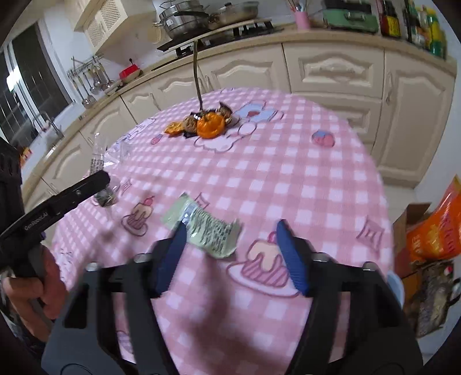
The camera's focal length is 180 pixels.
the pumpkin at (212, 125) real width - 4.0 cm
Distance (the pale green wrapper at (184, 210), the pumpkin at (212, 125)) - 12.8 cm
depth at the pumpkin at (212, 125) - 23.9 cm
